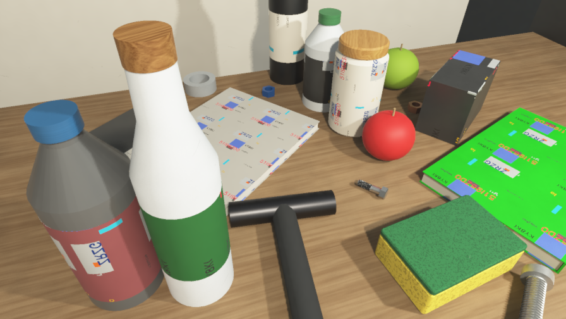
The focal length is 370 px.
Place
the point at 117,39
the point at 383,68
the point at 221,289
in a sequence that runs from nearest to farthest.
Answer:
the point at 117,39 < the point at 221,289 < the point at 383,68

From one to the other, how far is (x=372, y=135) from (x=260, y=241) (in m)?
0.185

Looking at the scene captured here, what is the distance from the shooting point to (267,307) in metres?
0.323

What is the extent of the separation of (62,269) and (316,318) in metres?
0.243

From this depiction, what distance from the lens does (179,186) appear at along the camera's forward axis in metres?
0.234

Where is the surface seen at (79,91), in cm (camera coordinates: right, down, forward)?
(-44.3, -14.8, 81.1)

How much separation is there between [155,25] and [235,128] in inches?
11.91

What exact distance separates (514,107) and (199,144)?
535 mm

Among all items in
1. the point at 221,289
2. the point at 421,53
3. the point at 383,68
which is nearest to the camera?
the point at 221,289

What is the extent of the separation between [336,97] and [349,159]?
0.081 m

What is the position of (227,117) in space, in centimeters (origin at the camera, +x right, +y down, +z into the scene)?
(-7.9, -5.9, 52.4)

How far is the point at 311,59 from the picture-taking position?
51.5 centimetres

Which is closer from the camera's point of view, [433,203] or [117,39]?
[117,39]

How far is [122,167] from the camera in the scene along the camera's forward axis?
0.864 ft

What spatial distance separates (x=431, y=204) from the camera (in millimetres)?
418

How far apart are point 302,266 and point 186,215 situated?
0.126 m

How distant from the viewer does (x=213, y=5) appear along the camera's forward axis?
78.7 centimetres

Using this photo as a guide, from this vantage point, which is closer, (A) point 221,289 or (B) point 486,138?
(A) point 221,289

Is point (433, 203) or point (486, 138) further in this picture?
point (486, 138)

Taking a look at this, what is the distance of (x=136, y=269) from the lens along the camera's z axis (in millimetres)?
300

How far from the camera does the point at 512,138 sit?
485 mm

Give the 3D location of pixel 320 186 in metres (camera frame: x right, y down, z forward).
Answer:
(0.044, 0.032, 0.438)

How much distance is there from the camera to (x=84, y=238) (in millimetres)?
257
